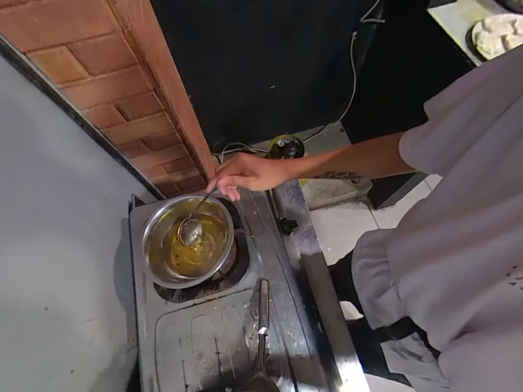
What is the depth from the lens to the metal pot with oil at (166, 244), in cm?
52.5
